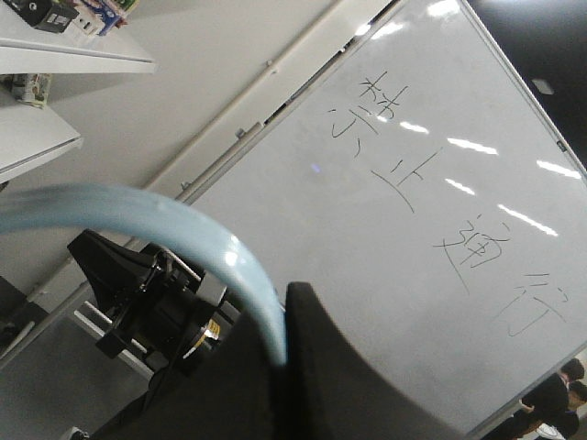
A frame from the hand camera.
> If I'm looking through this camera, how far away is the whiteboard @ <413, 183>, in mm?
~1176mm
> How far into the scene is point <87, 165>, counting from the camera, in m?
~1.436m
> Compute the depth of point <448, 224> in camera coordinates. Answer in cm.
~119.8cm
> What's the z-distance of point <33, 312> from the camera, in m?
~1.559m
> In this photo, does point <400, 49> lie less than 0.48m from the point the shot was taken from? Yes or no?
no
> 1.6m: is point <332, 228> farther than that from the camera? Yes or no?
no
